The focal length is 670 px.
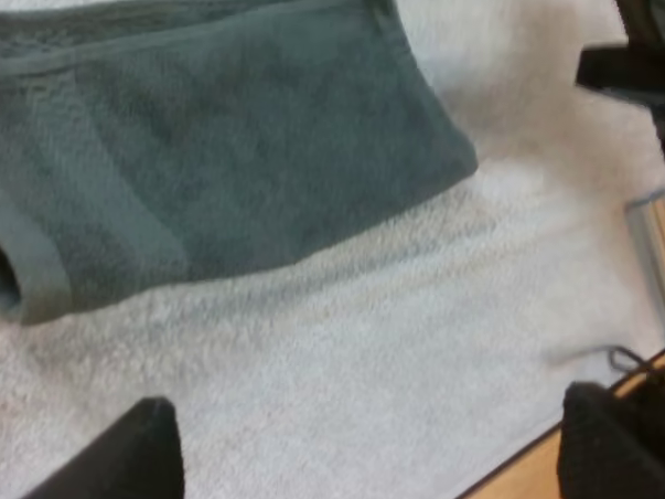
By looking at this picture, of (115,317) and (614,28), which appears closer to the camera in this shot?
(115,317)

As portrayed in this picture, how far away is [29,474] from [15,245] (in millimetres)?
97

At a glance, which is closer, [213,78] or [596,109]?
[213,78]

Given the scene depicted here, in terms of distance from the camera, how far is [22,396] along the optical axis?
0.29 meters

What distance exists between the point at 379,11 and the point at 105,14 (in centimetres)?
18.6

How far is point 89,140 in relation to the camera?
0.32 metres

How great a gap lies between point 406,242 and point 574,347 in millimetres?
171

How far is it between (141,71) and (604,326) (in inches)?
15.33

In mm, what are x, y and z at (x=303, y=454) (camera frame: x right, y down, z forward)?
(-15, 109, 357)

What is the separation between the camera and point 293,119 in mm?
393

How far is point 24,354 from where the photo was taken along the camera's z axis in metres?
0.29

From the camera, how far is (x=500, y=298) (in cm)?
46.4

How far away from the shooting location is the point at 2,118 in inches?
11.99

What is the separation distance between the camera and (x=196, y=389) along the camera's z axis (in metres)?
0.33

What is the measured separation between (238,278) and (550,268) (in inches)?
10.19

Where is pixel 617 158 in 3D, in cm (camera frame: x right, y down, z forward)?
(24.5, -7.8, 58.0)

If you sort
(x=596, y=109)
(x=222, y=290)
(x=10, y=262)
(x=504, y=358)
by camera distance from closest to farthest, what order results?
(x=10, y=262) < (x=222, y=290) < (x=504, y=358) < (x=596, y=109)

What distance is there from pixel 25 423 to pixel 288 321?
13.6 cm

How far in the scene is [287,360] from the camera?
361mm

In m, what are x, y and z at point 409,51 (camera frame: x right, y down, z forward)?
(0.053, -0.135, 0.460)

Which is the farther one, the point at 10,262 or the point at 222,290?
the point at 222,290

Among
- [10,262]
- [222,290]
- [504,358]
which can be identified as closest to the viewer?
[10,262]

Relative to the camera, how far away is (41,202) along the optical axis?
306mm
